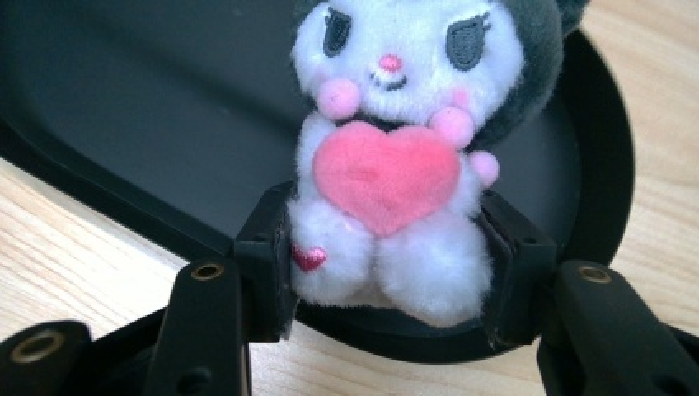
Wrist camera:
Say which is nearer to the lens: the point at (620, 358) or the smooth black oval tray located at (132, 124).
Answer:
the point at (620, 358)
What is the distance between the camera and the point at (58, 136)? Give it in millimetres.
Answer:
160 millimeters
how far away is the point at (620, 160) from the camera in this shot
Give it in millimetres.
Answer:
137 millimeters
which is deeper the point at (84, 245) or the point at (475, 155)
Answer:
the point at (84, 245)
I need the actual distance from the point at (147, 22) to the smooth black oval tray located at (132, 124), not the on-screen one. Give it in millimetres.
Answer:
49 millimeters
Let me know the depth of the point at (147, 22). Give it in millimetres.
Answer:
166 millimeters
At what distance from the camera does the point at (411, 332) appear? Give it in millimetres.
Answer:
151 millimeters
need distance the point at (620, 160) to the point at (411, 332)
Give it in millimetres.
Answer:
107 millimeters
